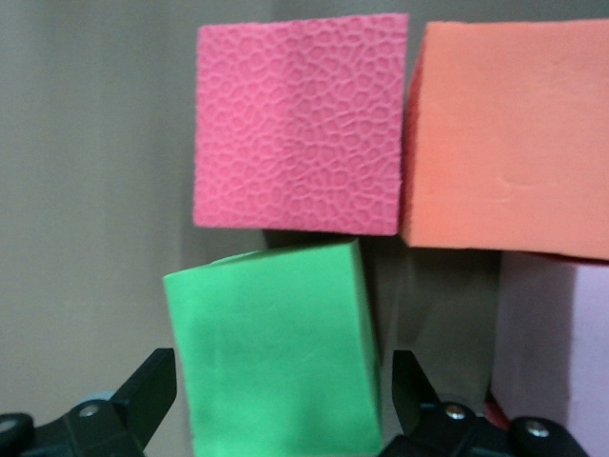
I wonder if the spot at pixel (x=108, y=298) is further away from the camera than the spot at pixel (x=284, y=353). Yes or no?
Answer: Yes.
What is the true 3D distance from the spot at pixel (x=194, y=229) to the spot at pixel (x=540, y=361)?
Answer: About 5.7 inches.
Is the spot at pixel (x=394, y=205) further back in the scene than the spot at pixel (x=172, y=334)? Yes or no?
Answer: No.
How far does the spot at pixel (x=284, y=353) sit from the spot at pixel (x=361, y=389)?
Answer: About 0.9 inches.
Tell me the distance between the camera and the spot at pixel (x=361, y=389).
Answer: About 4.1 inches.
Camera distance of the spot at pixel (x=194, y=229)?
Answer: About 6.9 inches.
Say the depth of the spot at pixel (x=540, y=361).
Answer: About 4.4 inches.
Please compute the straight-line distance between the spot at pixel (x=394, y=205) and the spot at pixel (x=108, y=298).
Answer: About 6.2 inches.
